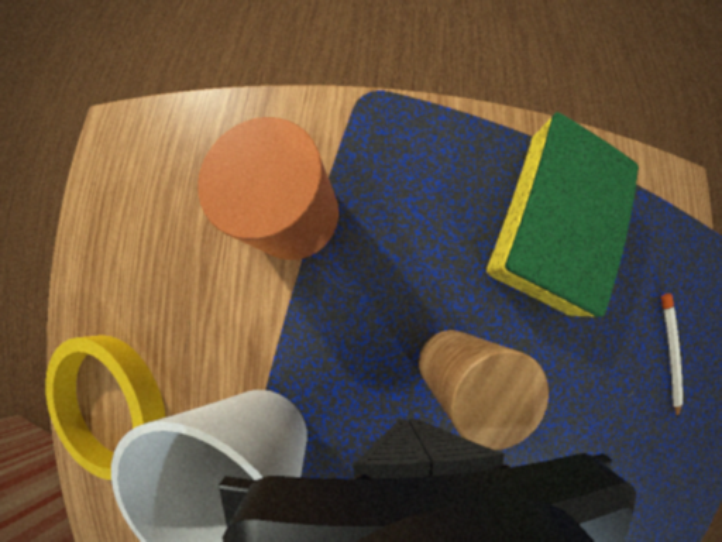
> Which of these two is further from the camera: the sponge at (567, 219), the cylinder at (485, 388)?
sponge
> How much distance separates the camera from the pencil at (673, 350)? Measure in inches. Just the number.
6.5
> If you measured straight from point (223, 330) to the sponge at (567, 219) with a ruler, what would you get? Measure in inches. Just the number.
7.4
